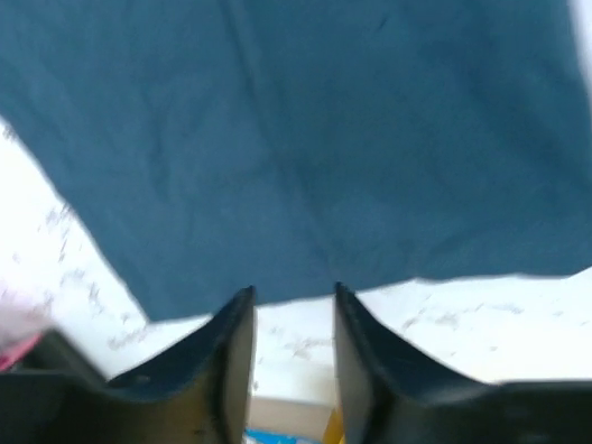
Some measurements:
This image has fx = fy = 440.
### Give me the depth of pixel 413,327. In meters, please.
0.263 m.

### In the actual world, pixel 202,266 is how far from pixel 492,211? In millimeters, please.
186 mm or so.

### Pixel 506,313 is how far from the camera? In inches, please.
It's roughly 9.2 in from the lens.

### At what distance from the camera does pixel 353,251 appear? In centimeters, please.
The camera is 24.2 cm from pixel 353,251.

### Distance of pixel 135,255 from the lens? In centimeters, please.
Roughly 32.0 cm from the viewpoint.

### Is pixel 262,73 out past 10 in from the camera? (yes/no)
no

